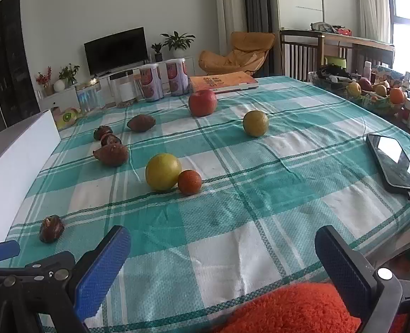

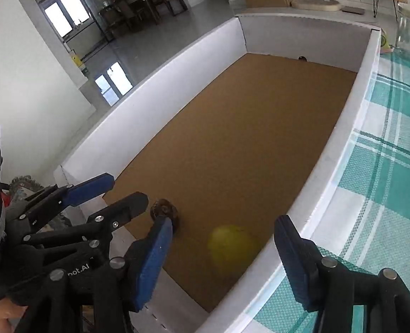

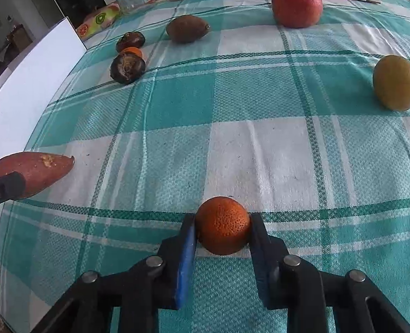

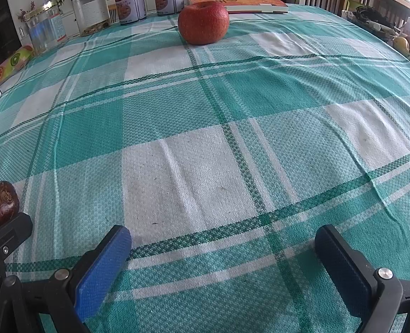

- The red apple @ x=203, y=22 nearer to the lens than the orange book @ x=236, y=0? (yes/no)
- yes
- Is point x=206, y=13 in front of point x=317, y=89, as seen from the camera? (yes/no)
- no
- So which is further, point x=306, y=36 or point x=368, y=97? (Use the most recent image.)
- point x=306, y=36
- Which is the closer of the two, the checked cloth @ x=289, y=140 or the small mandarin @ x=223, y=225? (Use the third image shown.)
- the small mandarin
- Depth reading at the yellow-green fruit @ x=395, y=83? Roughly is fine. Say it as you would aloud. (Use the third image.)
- eleven centimetres
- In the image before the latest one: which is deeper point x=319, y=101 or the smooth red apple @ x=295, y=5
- the smooth red apple @ x=295, y=5
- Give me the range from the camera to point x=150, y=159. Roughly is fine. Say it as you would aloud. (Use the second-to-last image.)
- seventeen centimetres
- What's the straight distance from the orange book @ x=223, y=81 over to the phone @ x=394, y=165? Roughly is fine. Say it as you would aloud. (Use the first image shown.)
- fifty-six centimetres
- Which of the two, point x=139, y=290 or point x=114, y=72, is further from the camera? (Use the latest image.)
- point x=114, y=72
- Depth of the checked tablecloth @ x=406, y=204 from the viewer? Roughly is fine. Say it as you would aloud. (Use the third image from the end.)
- seventeen centimetres
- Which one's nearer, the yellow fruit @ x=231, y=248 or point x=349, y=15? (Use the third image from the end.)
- the yellow fruit @ x=231, y=248
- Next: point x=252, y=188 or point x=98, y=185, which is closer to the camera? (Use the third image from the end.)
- point x=98, y=185
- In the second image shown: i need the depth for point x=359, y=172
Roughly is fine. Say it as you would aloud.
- twenty-two centimetres
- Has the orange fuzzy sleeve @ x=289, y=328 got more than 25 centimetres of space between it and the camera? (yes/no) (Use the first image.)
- no
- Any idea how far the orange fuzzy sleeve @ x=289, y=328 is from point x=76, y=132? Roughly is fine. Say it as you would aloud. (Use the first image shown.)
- sixty-six centimetres
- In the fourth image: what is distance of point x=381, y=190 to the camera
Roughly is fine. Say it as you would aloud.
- eleven centimetres
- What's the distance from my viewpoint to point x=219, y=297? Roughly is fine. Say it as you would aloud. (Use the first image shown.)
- seventeen centimetres
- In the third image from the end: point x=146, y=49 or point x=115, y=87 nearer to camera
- point x=115, y=87
